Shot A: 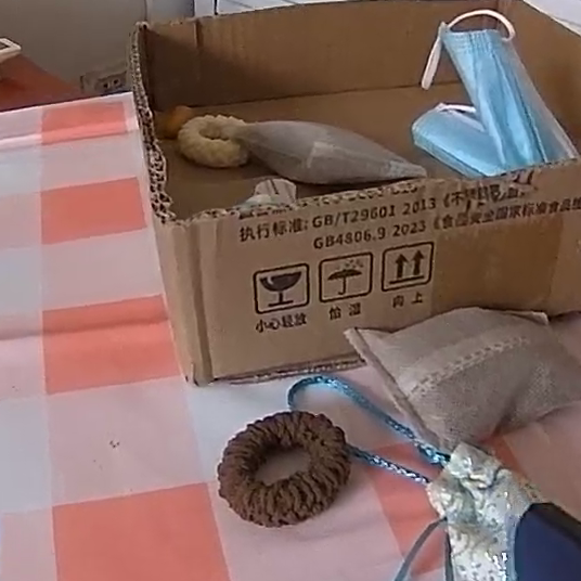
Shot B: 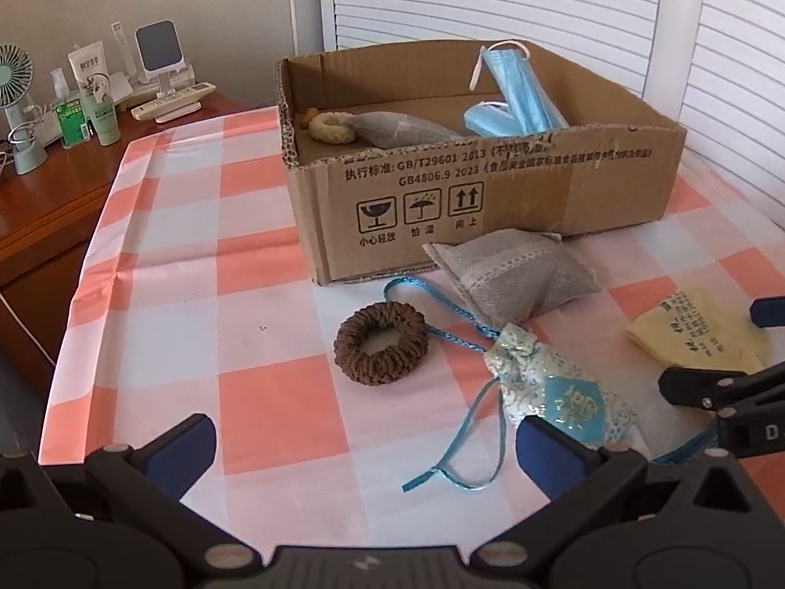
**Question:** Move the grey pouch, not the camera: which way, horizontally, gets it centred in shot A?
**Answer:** left

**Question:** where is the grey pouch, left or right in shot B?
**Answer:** right

